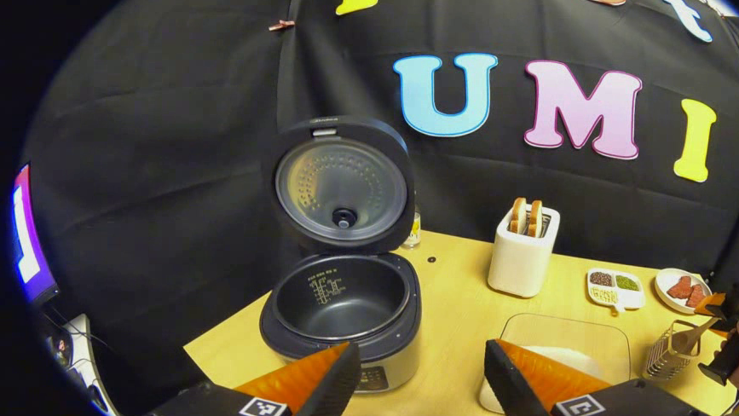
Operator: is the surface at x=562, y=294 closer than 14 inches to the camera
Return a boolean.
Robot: false
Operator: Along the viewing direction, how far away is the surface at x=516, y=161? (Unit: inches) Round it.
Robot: approx. 27 inches
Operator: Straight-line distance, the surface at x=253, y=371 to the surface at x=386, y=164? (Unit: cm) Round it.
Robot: approx. 46 centimetres
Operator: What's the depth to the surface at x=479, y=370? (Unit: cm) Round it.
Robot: approx. 34 centimetres
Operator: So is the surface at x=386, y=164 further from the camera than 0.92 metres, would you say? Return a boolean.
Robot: false
